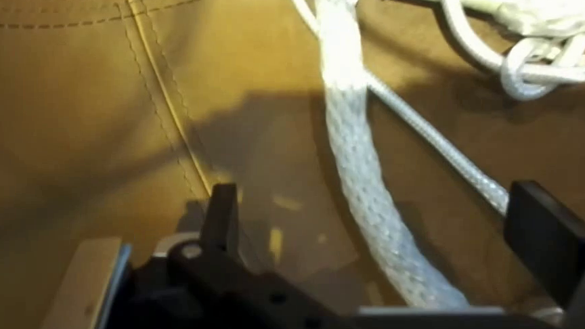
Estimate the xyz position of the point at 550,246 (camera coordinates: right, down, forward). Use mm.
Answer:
(70, 22, 137)

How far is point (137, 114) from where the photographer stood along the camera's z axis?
0.204m

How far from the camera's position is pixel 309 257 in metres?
0.212

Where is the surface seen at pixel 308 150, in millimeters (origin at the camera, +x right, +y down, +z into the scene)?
(7, -6, 212)

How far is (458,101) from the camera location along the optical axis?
0.204 metres

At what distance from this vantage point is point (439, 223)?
20.7 cm

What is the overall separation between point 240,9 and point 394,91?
0.076m

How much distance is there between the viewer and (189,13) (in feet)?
0.712

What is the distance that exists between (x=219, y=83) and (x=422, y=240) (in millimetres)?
109

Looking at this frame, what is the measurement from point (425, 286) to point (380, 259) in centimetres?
2.0

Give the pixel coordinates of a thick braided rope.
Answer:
(350, 128)

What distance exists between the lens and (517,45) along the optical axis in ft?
0.640

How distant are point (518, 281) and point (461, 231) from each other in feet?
0.098

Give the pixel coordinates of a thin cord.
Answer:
[439,147]

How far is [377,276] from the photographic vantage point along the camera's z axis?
21.3 centimetres

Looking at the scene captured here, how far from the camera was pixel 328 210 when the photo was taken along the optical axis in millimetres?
212
